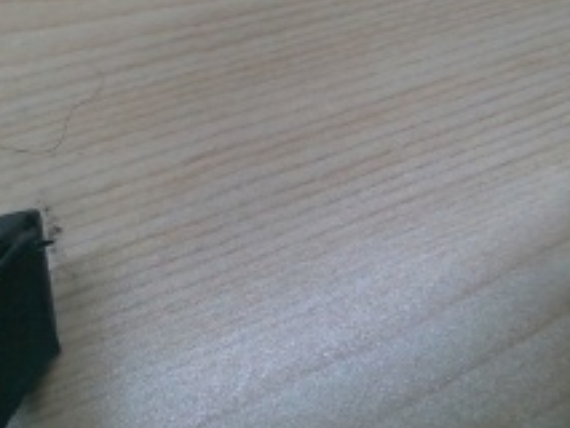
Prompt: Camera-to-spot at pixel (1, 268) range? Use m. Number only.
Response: 0.069

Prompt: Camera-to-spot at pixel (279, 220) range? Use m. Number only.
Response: 0.103

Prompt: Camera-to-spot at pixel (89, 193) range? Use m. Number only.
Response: 0.104

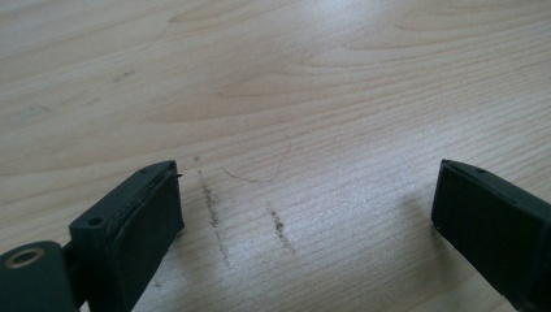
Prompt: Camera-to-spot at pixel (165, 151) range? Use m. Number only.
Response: 0.112

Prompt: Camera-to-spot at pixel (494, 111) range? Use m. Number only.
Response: 0.114

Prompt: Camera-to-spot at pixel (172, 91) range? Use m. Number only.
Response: 0.124

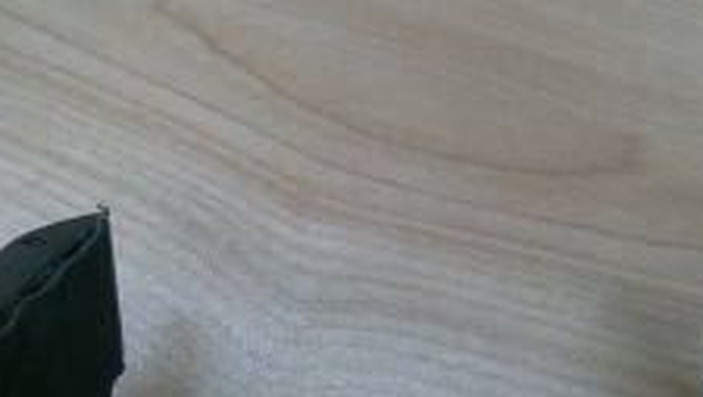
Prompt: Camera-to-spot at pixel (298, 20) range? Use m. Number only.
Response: 0.137

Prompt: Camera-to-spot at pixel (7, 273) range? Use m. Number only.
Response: 0.073

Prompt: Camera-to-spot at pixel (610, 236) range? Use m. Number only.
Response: 0.117

